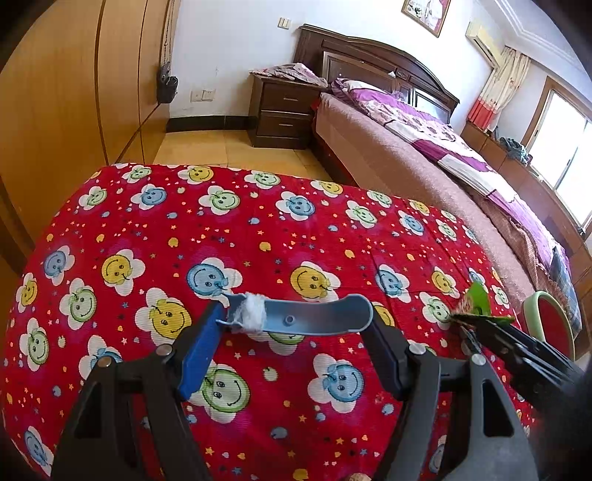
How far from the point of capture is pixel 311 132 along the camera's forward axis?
1504 millimetres

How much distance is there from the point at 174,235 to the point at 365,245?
169 mm

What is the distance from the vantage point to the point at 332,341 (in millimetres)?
139

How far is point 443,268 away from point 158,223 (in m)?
0.29

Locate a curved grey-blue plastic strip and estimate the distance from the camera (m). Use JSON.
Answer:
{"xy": [322, 316], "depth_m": 0.109}

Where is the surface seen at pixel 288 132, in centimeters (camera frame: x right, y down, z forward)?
(-3.7, -78.9, 146.4)

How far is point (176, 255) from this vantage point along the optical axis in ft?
0.51

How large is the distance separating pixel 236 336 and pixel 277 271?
2.28 inches

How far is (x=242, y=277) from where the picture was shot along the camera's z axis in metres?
0.16

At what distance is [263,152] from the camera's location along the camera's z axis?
1.46 m

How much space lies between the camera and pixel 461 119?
2120 mm

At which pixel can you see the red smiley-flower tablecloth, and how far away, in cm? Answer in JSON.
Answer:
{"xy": [259, 229], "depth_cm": 19.0}

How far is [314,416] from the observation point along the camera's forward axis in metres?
0.10

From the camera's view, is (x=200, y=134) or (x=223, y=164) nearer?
(x=223, y=164)

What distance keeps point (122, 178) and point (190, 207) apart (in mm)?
108

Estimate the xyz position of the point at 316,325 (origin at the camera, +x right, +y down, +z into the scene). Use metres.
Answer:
(0.012, 0.040, 0.108)

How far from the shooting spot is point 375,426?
0.333 feet

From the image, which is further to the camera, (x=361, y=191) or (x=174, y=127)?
(x=174, y=127)

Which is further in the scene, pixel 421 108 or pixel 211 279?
pixel 421 108
